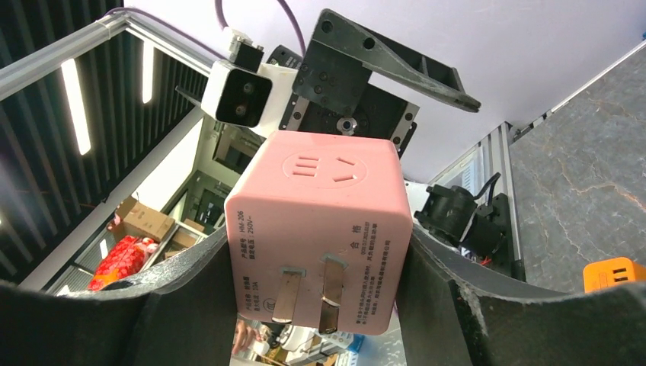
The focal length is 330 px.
**Is it the case that point <368, 16> is closer to the camera than point <632, 119>? Yes or no?**
No.

**Does point <15, 110> appear deeper in the image than point <615, 40>? Yes or no?**
Yes.

**What's the distance from my viewpoint to point <54, 185>?**
345.2 cm.

**What depth would a depth sensor at the camera report for point <114, 221>?**
363.9 cm.

**How far is point <309, 286> from me, looking through this camera?**
11.5 cm.

**Now find how far point <615, 40> is from point <15, 110>.**
375.1 cm.

